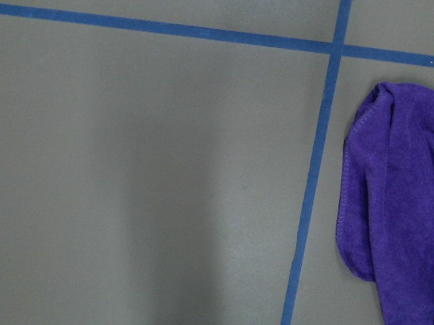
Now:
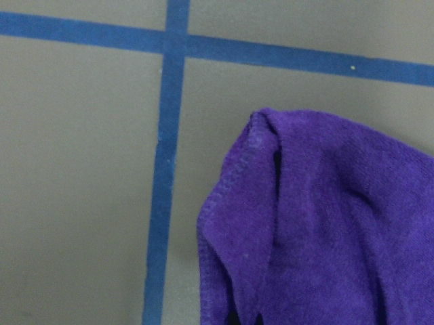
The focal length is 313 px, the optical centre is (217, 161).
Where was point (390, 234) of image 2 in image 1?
out of view
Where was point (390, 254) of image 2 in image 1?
out of view
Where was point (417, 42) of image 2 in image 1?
out of view
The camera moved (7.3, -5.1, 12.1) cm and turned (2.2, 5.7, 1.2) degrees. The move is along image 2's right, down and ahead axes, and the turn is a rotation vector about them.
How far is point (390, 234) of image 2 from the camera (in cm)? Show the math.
Same point in image 1: out of view, so can't triangulate
Estimated depth ≈ 16.3 cm
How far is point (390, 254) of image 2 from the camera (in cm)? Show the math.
Same point in image 1: out of view, so can't triangulate
Estimated depth ≈ 16.5 cm
